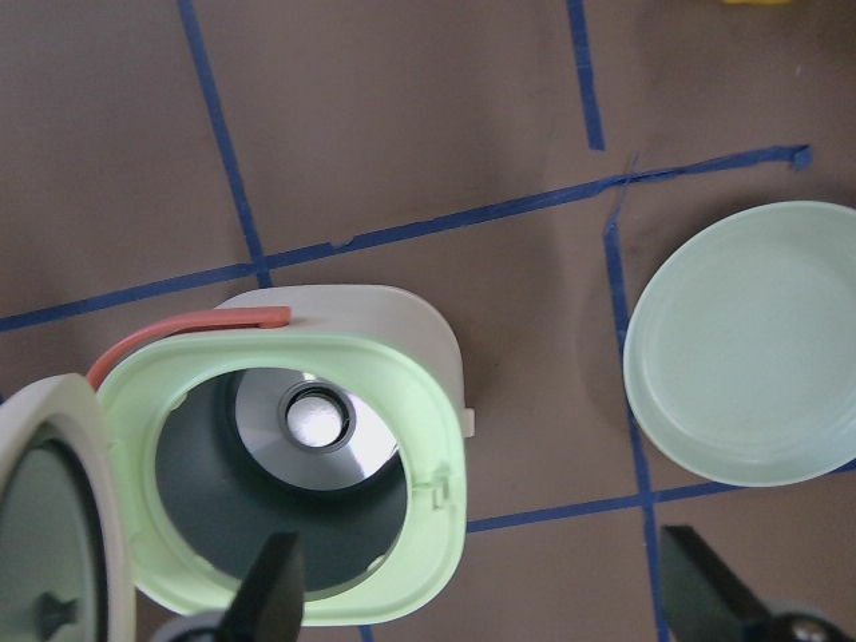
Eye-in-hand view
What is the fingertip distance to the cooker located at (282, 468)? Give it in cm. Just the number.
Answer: 28.8
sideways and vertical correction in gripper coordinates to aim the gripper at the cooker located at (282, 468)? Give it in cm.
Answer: left 11.4 and down 6.6
